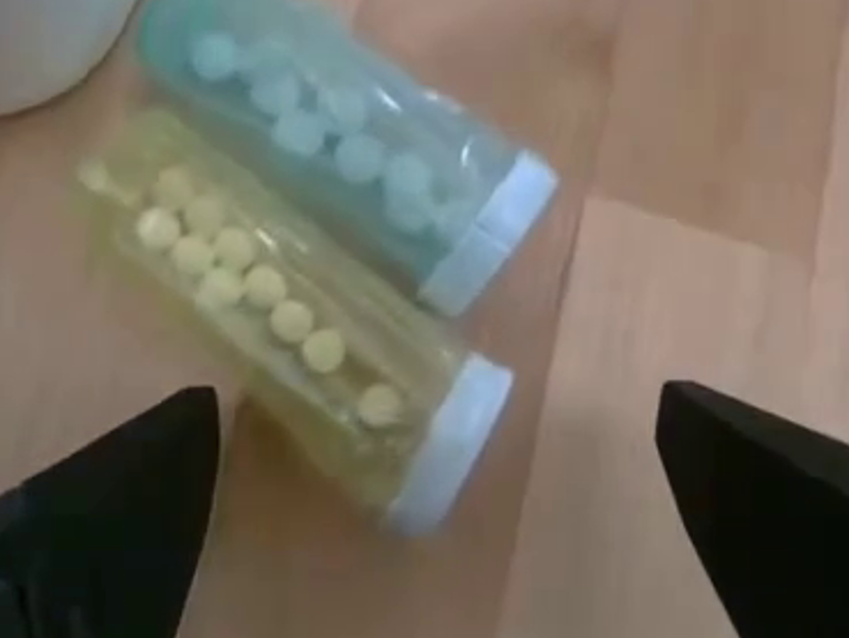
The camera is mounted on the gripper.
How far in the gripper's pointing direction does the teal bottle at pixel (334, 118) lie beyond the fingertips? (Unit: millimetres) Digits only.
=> 17
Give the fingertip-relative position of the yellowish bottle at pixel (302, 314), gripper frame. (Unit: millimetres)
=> left 21, up 18, back 1
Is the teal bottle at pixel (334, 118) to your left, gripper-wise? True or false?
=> True.
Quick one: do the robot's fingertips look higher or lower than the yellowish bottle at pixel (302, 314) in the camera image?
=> Lower.
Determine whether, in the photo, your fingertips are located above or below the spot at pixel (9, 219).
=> Below.
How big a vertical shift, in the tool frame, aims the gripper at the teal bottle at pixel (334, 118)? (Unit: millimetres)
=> up 42
